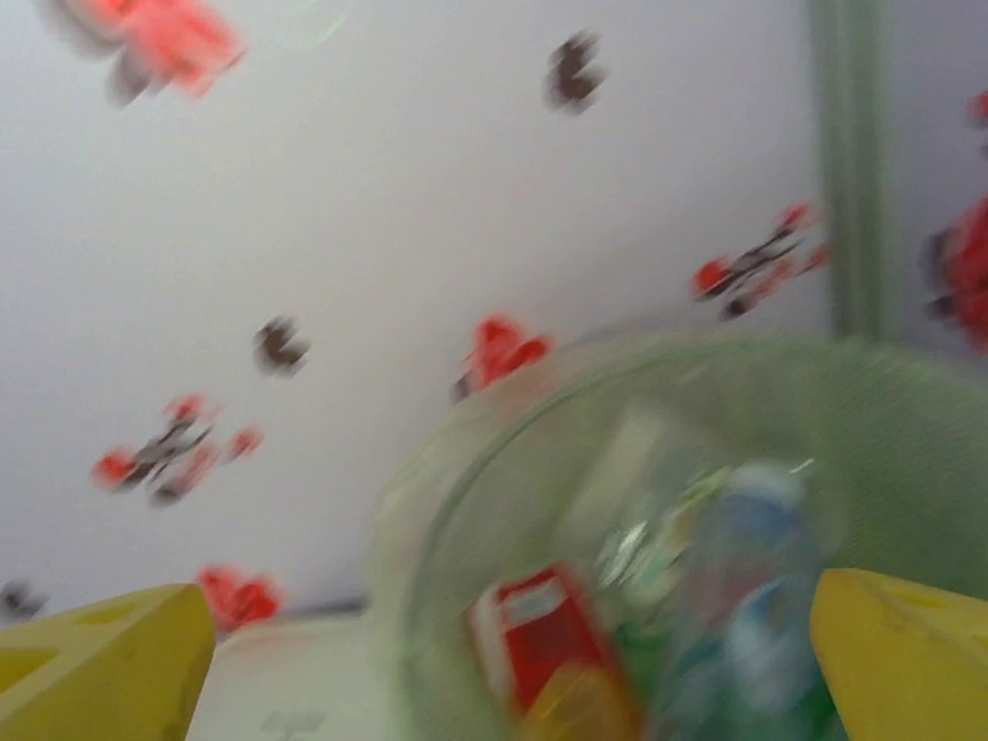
The TCP must translate sideways to align with the blue-labelled bottle at pixel column 741, row 571, by 11.2 centimetres to the right.
Projected onto the approach axis, the distance from the fingertips to the blue-labelled bottle at pixel column 741, row 571 comes to 14.5 centimetres.
